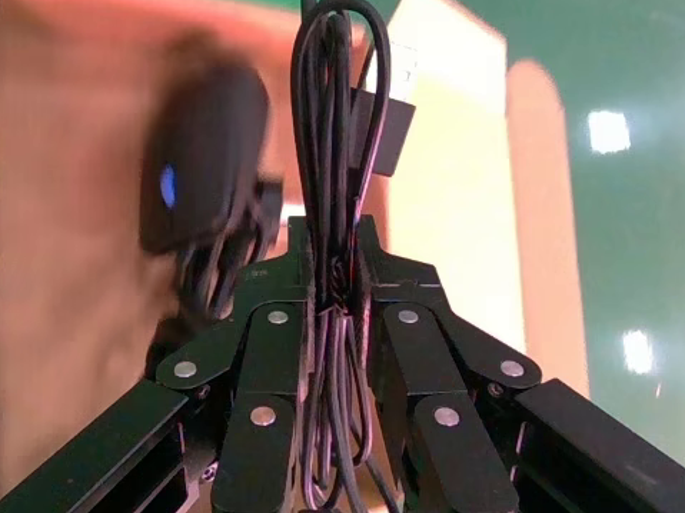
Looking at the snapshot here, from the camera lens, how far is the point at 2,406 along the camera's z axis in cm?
24.5

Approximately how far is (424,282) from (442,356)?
0.03 m

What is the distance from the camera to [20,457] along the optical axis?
0.812 feet

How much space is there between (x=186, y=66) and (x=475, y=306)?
23.2cm

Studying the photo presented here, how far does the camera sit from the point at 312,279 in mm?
128

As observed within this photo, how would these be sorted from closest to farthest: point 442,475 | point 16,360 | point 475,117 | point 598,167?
point 442,475
point 16,360
point 475,117
point 598,167

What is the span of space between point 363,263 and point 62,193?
0.612 feet

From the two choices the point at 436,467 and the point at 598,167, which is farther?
the point at 598,167

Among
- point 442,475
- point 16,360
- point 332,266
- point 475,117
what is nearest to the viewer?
point 442,475

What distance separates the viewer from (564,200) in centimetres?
48.1

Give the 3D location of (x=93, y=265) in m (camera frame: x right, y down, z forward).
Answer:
(-0.111, 0.004, 0.270)

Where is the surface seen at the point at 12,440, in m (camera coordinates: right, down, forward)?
(-0.135, 0.075, 0.246)

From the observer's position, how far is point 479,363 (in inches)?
4.09

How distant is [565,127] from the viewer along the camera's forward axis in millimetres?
491

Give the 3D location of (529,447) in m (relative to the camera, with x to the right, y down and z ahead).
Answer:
(0.028, 0.029, 0.097)

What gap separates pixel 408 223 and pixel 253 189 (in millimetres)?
125

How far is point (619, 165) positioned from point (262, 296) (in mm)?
486

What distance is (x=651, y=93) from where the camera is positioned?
1.884 feet

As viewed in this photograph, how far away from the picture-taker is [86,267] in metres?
0.27

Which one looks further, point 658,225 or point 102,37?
point 658,225

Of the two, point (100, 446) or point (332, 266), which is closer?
point (100, 446)

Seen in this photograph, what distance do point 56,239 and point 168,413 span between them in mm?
200

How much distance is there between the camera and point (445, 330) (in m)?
0.11
